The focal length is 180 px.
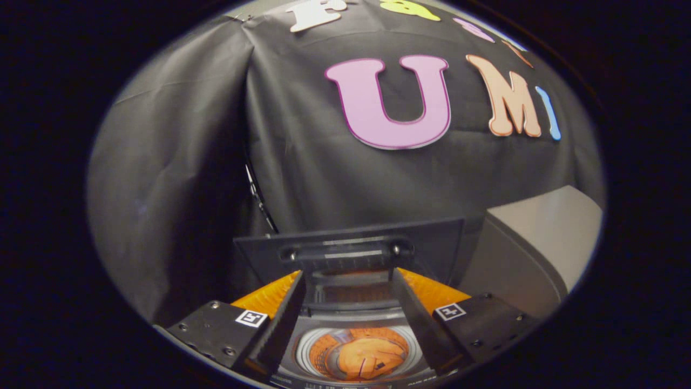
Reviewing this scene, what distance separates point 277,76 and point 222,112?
193 mm

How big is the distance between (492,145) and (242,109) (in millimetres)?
658

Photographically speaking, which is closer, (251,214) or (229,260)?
(229,260)

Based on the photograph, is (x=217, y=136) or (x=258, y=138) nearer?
(x=217, y=136)

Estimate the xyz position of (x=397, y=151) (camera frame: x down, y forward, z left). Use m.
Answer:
(-0.146, 0.417, -0.118)

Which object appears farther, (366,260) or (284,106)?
(284,106)

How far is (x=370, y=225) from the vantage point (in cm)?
52.6

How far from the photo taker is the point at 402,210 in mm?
490

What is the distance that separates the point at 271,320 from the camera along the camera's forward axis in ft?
0.215

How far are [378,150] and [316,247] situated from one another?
0.316 m

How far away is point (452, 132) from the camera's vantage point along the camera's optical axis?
1.188ft

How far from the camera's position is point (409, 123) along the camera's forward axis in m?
0.376

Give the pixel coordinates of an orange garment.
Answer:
[367,356]

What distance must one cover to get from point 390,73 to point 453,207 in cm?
45.5

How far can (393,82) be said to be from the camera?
325 mm

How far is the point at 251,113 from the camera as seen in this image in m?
0.330

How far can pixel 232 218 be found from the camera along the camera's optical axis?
1.050ft

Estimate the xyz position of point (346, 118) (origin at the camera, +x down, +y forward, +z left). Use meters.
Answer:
(-0.239, 0.397, 0.011)

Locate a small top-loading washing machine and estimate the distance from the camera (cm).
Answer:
[432,294], 9.1 cm

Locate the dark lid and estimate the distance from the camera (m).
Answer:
[351, 246], 0.225 m
